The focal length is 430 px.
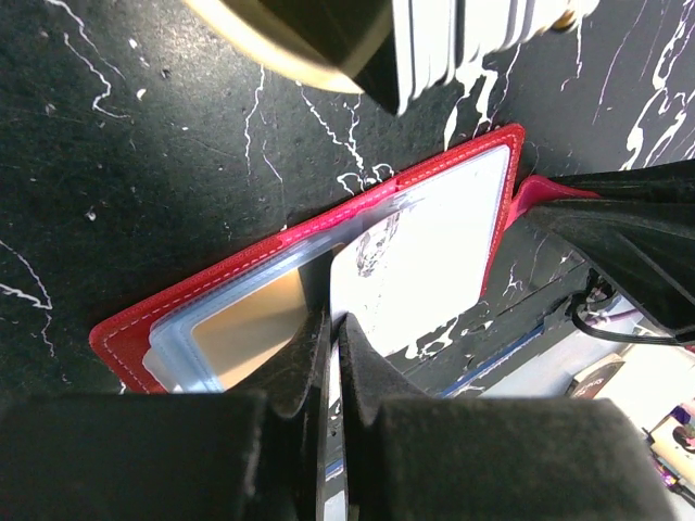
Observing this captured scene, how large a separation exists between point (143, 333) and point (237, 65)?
74 mm

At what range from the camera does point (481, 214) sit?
0.569ft

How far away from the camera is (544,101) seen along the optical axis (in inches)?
6.39

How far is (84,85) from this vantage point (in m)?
0.078

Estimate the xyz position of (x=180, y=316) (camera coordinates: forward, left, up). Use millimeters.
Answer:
(119, 44, -15)

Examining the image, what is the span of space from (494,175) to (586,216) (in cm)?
4.5

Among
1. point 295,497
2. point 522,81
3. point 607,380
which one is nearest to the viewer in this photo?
point 295,497

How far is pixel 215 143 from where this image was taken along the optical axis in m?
0.099

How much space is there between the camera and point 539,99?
159 millimetres

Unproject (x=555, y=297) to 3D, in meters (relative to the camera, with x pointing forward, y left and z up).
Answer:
(0.333, -0.169, -0.027)

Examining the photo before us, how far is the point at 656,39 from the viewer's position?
181 millimetres

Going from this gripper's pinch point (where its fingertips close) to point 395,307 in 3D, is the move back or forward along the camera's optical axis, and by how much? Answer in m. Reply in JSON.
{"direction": "forward", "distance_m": 0.027}

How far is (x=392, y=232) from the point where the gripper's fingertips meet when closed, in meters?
0.036

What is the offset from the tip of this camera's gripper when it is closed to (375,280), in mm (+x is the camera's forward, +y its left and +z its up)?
(4, -15, 13)

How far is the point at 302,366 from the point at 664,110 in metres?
0.254

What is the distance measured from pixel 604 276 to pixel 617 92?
0.083 meters

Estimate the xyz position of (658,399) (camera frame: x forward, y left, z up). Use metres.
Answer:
(0.702, -0.532, -0.228)

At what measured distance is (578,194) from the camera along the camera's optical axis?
17.8 cm

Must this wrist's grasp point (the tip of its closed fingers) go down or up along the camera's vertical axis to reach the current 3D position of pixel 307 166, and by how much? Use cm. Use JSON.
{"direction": "up", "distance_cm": 4.6}

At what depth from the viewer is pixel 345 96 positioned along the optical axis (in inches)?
4.37

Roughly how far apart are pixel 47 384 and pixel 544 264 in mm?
266

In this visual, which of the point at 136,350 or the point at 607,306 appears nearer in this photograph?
the point at 136,350

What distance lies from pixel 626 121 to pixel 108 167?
235 mm

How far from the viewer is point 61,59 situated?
74 millimetres

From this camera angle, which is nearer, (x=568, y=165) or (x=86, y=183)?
(x=86, y=183)

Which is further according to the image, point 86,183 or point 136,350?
point 136,350

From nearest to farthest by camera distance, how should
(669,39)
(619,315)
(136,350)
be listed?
(136,350)
(669,39)
(619,315)
